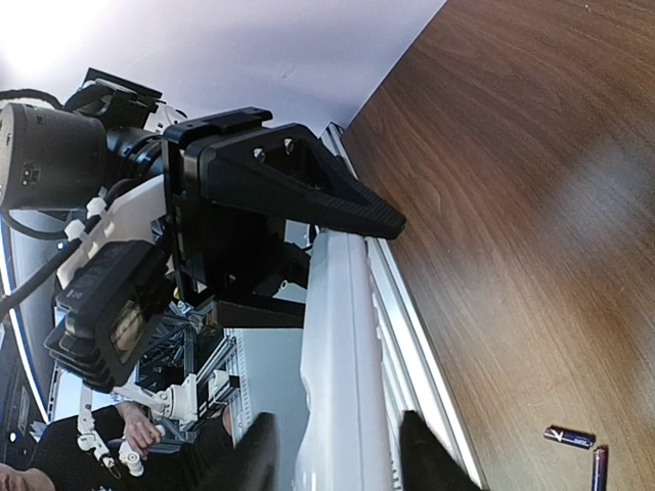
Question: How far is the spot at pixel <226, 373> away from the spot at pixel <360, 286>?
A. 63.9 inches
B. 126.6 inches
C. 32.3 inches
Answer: C.

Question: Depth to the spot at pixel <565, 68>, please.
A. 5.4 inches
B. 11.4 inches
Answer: B.

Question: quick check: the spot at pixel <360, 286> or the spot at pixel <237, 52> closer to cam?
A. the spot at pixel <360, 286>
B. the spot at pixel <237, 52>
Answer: A.

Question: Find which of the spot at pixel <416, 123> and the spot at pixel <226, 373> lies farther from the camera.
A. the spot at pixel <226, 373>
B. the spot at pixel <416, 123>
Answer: A.

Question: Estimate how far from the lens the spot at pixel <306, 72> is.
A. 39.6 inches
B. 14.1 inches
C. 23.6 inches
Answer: C.

